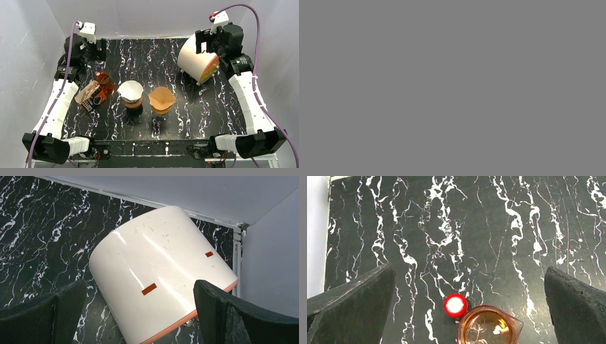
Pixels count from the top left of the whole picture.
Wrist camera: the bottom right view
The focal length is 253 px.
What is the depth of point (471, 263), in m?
0.47
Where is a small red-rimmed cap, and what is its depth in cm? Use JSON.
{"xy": [455, 304], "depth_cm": 37.5}
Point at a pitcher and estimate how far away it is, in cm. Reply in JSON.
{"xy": [488, 335], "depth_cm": 42.4}
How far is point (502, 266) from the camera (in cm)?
46.5
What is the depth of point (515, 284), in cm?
45.1
